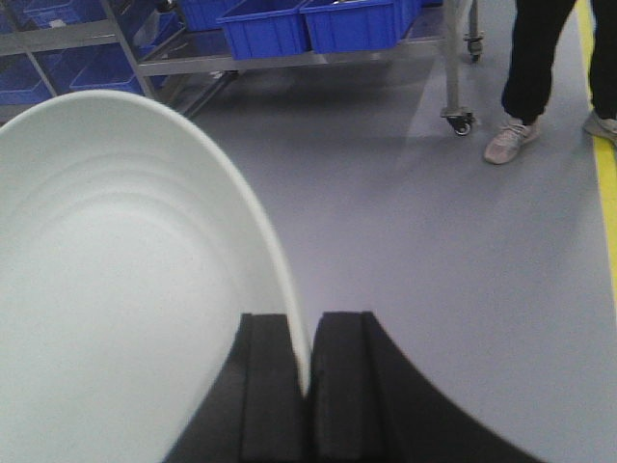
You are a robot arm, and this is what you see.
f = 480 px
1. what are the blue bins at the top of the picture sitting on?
The blue bins are sitting on metal racks or shelves.
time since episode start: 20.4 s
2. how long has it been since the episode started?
It has been 20.4 s since the episode started.
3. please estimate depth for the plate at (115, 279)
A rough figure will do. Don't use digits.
Nineteen centimetres
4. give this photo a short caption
A big white round object looms at the gripper, above a grey floor with blue bins in the background.
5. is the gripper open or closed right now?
closed on the white object
